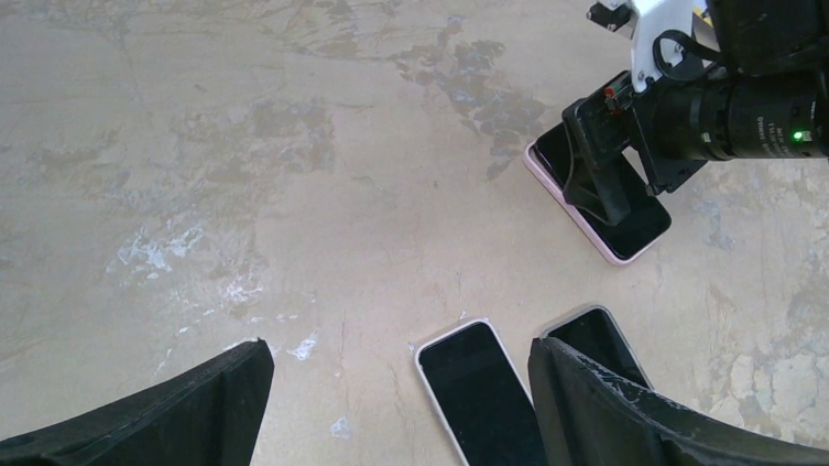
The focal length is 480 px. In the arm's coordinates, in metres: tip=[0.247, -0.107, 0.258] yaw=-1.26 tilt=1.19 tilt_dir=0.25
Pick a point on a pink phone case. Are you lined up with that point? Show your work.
Pink phone case: pixel (534, 165)
Going straight down, the gripper lands at: (368, 405)
Error right in the picture ≈ 0.152 m
Error up in the picture ≈ 0.231 m
Picture right, in the arm's axes = (cos(yaw), sin(yaw)) = (cos(-1.26), sin(-1.26)) = (0.306, -0.952)
Picture up, in the arm's axes = (-sin(yaw), cos(yaw)) = (0.952, 0.306)
Move = error right · picture right + error up · picture up = 0.152 · (0.306, -0.952) + 0.231 · (0.952, 0.306) = (0.266, -0.074) m
Goal = tip + move = (0.247, -0.107) + (0.266, -0.074) = (0.513, -0.181) m
Length of the move = √(0.266² + (-0.074)²) = 0.276 m
Lined up (within 0.02 m)? 0.276 ≥ 0.02, so no
